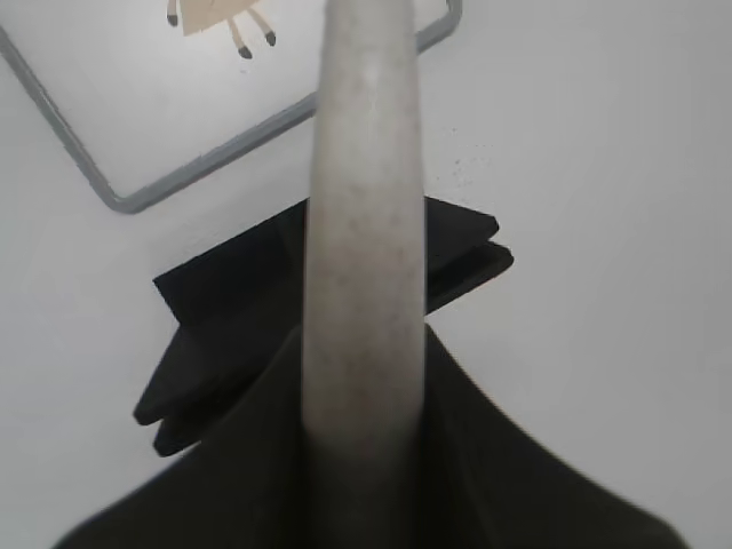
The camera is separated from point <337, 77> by 8.5 centimeters.
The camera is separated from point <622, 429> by 38.3 centimeters.
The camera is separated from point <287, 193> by 32.1 centimeters.
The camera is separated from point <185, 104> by 30.0 centimeters.
